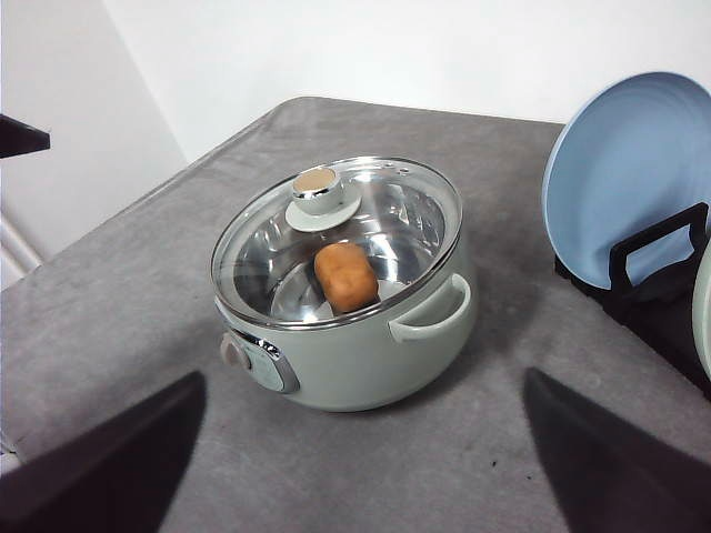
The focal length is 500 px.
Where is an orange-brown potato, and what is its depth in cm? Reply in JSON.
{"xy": [344, 272], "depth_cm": 48.5}
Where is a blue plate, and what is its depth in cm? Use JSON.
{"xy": [628, 166], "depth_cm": 48.5}
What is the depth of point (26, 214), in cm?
143.2
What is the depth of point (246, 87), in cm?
125.6
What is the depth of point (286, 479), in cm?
44.5
